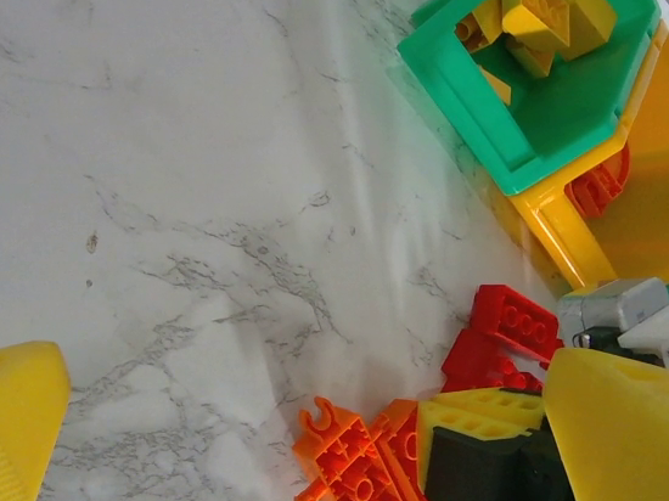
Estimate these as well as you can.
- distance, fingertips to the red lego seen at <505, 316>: 24 centimetres
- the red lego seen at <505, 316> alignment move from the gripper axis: 12 centimetres right; 12 centimetres down
